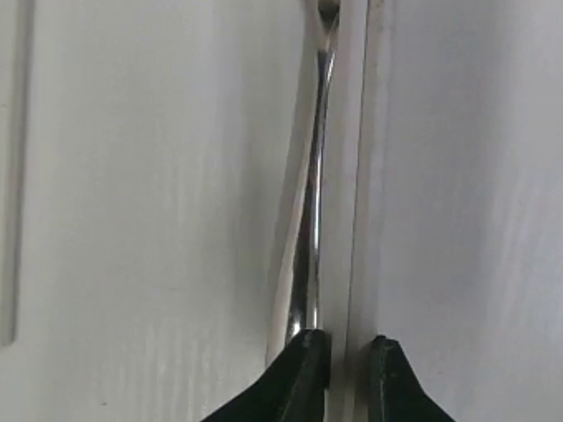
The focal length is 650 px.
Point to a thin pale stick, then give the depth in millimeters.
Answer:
(356, 124), 185 millimeters

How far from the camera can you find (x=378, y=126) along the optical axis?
18.6cm

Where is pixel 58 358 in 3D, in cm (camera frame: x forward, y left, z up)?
(20.5, 6.8, -4.5)

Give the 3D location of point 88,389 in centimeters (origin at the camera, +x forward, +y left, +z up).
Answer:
(20.6, 5.9, -5.6)

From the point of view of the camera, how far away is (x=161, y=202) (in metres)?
0.197

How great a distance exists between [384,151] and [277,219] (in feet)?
0.122

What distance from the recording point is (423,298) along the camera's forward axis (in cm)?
19.2

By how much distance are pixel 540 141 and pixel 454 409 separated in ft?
0.282

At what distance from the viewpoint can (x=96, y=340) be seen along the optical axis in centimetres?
20.4

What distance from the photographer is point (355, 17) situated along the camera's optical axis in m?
0.185

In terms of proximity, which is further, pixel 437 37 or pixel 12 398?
pixel 12 398

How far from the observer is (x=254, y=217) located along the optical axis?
19.5 cm

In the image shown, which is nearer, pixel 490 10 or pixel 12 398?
pixel 490 10

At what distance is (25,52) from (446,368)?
152 millimetres

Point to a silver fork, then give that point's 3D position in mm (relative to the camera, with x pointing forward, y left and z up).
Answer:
[310, 192], at (186, -9, 5)

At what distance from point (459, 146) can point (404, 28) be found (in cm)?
3.6

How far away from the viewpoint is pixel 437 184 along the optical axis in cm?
18.8

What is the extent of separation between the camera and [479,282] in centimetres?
18.9
